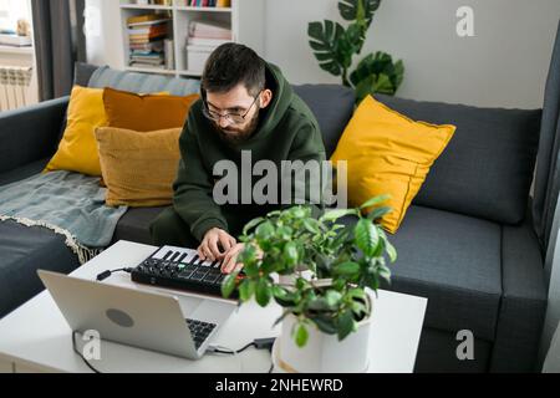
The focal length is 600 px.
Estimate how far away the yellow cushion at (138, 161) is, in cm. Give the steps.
Edge pixels: (99, 158), (179, 158)
Real size ~ 28.8 cm
Size in pixels = 179 - 99 = 80 px
Depth = focal length * real size / size in pixels = 600 * 28.8 / 80 = 216.0 cm
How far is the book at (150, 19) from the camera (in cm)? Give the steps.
Edge pixels: (126, 23), (167, 18)
Real size ~ 21.4 cm
Size in pixels = sqrt((167 - 126)**2 + (23 - 18)**2) = 41 px
Depth = focal length * real size / size in pixels = 600 * 21.4 / 41 = 313.2 cm
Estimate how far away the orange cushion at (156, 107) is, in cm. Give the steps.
Edge pixels: (103, 91), (198, 98)
Real size ~ 36.4 cm
Size in pixels = sqrt((198 - 103)**2 + (98 - 91)**2) = 95 px
Depth = focal length * real size / size in pixels = 600 * 36.4 / 95 = 229.9 cm
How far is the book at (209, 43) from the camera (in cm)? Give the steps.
Edge pixels: (187, 39), (230, 41)
Real size ~ 22.1 cm
Size in pixels = sqrt((230 - 187)**2 + (41 - 39)**2) = 43 px
Depth = focal length * real size / size in pixels = 600 * 22.1 / 43 = 308.4 cm
